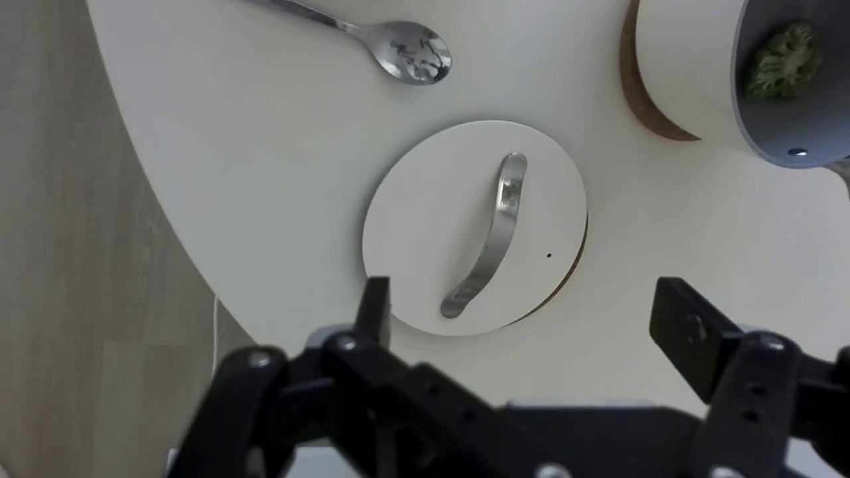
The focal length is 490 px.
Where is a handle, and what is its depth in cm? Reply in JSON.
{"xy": [514, 163], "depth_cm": 39.7}
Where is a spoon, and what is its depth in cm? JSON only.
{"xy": [408, 48], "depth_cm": 32.9}
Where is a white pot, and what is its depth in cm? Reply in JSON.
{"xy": [698, 38], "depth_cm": 31.1}
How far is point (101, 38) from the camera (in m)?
0.291
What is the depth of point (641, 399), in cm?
62.6
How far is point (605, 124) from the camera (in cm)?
42.6
